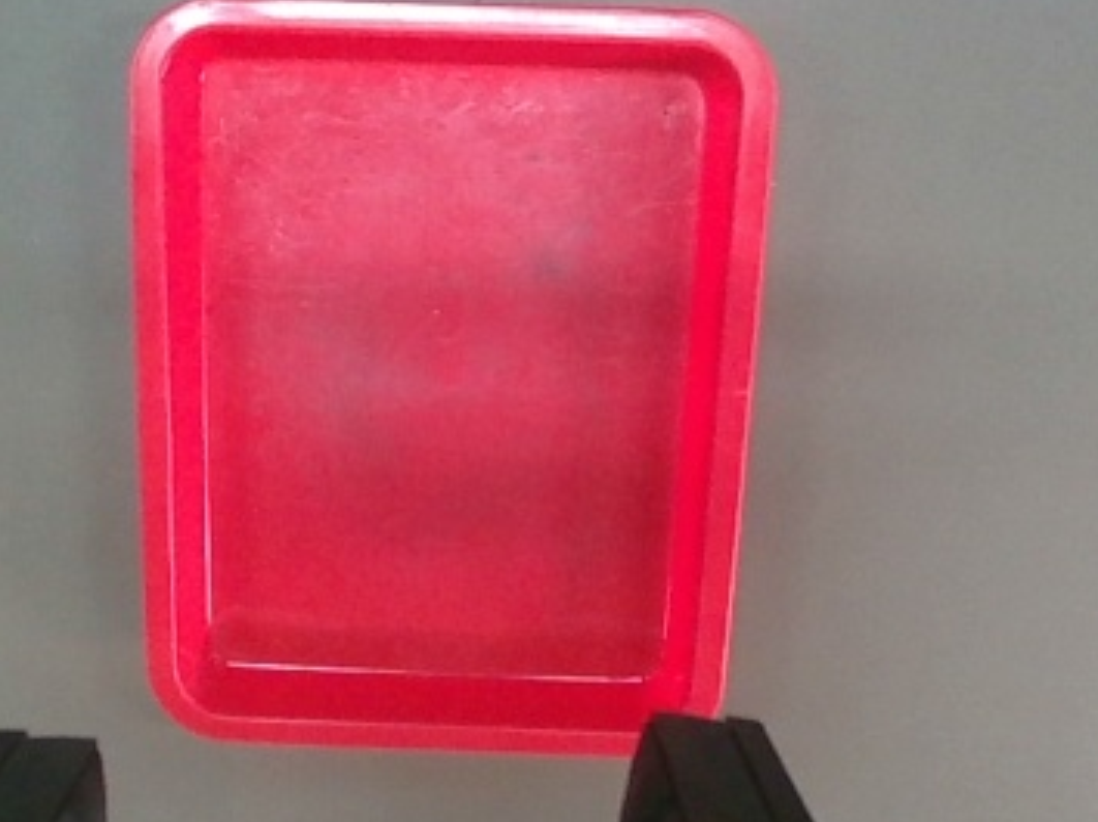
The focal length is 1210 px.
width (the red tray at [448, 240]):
26 cm
